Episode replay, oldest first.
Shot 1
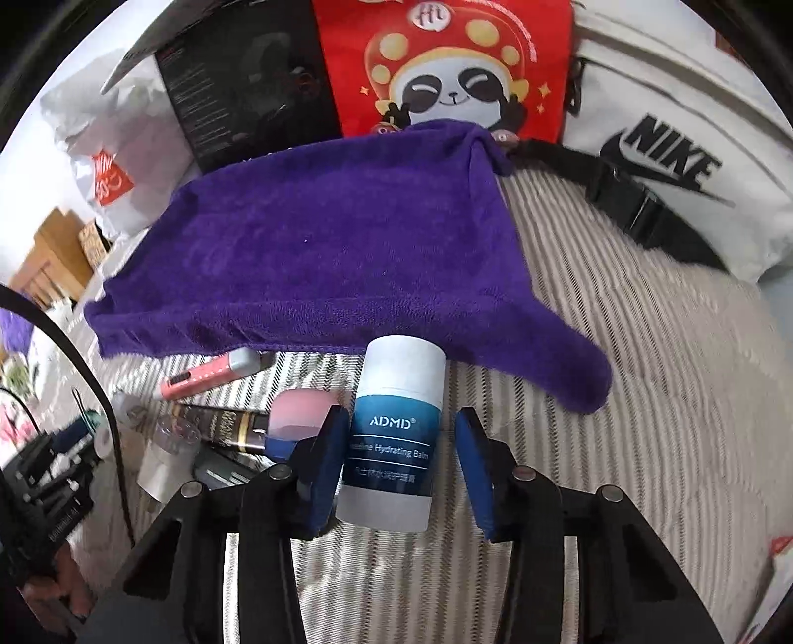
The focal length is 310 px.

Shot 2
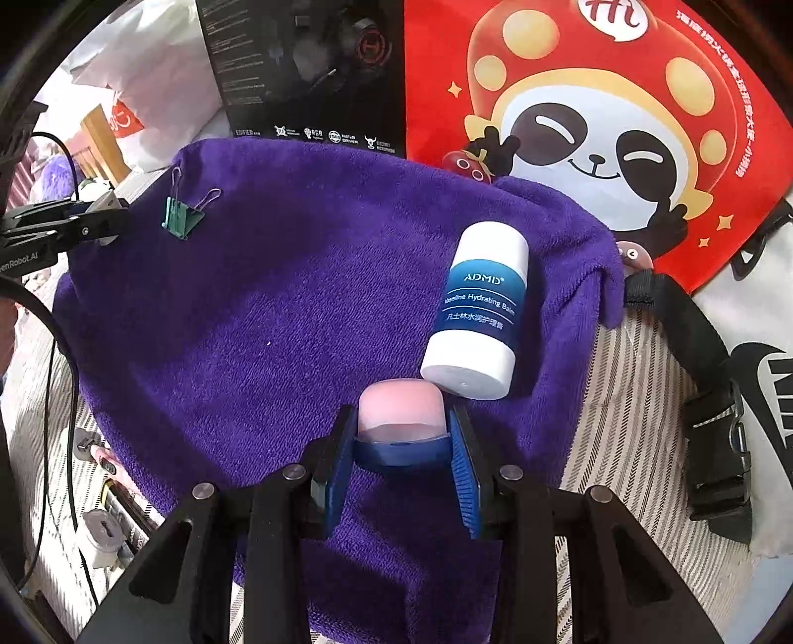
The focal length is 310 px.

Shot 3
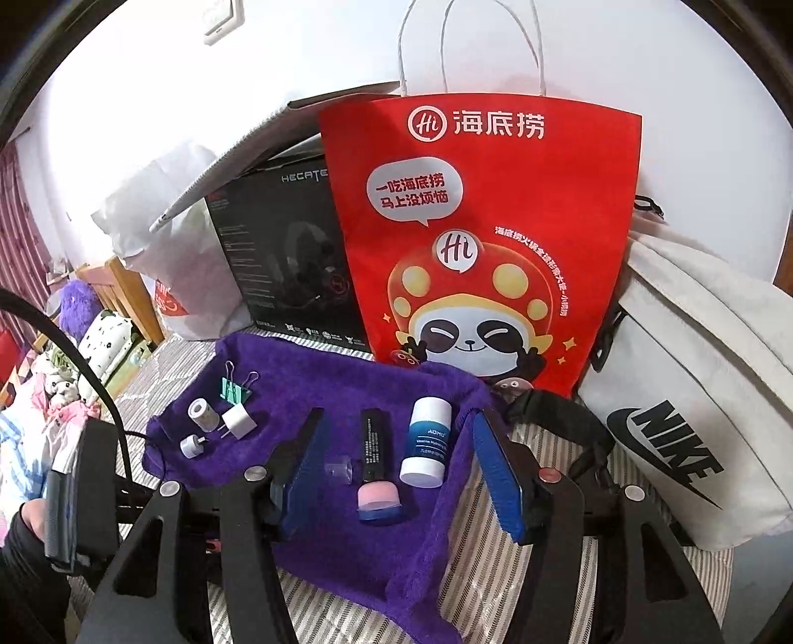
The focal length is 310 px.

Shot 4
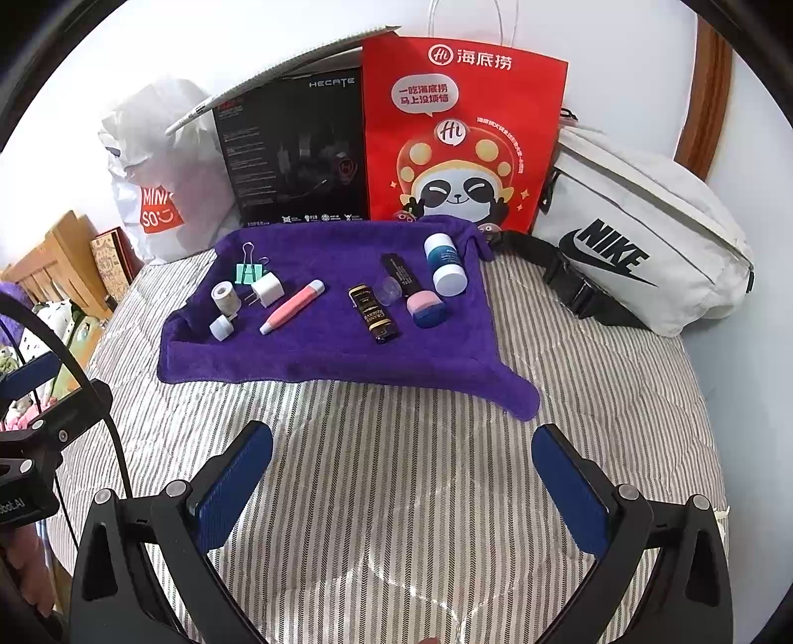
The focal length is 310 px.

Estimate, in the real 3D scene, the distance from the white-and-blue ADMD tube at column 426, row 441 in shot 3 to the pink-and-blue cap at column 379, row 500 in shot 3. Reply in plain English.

Straight-line distance, the white-and-blue ADMD tube at column 426, row 441 in shot 3 to the pink-and-blue cap at column 379, row 500 in shot 3: 6.2 cm.

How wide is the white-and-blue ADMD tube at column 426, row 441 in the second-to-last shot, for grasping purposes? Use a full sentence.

A gripper closing on the white-and-blue ADMD tube at column 426, row 441 in the second-to-last shot needs an opening of about 3.4 cm.

